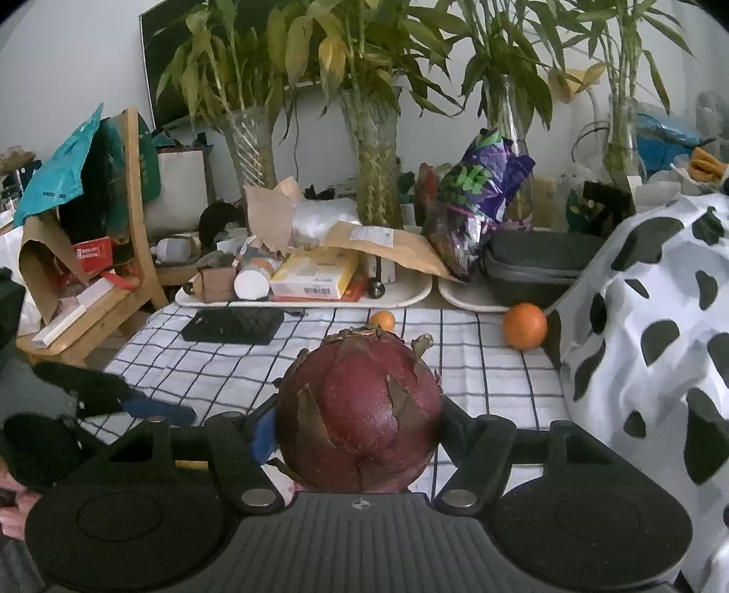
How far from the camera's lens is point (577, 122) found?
0.752 metres

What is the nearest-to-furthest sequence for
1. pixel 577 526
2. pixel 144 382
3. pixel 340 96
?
pixel 577 526 < pixel 144 382 < pixel 340 96

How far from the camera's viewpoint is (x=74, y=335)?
0.588 meters

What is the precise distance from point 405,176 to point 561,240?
0.504 m

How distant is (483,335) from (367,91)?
1.241 feet

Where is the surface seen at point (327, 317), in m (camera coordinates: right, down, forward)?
(-0.043, -0.001, 0.455)

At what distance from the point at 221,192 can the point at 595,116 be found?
1265 millimetres

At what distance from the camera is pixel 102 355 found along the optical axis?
72.8 centimetres

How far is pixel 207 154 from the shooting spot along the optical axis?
1.000 m

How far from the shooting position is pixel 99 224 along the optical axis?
2.554ft

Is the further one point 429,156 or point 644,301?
point 429,156

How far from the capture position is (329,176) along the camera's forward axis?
3.466ft

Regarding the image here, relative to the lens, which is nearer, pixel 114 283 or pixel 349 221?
pixel 349 221

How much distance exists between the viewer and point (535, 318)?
0.332 meters

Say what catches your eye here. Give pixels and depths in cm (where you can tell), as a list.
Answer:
- black flat box (233,326): 44.8 cm
- small orange (383,320)
- wooden chair (140,221): 78.7 cm
- cow-spotted cloth (647,329): 23.3 cm
- dark red dragon fruit (360,411): 10.2 cm

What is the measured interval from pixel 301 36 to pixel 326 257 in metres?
0.344

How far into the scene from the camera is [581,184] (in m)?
0.435

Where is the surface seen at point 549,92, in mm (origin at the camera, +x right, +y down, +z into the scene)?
(307, -362, 398)
